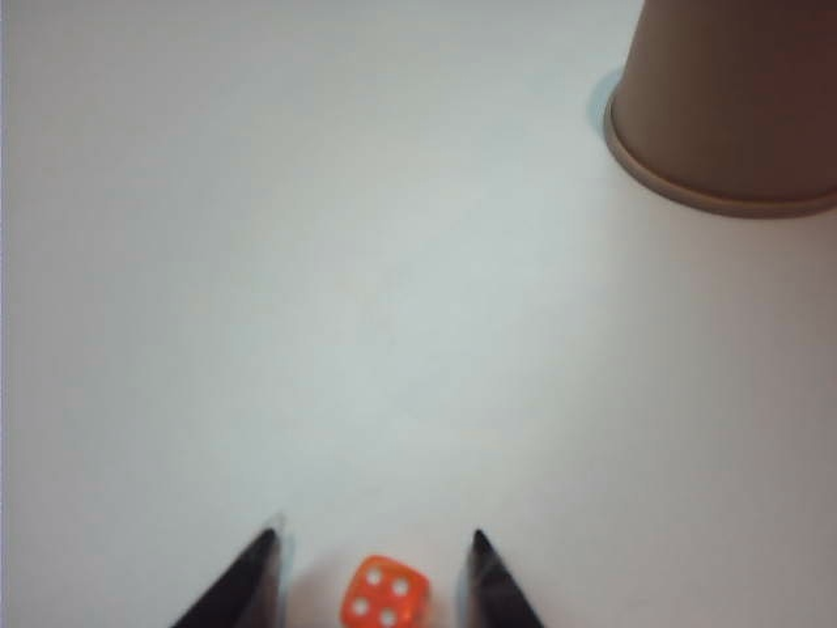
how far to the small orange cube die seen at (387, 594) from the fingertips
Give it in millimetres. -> 7 millimetres
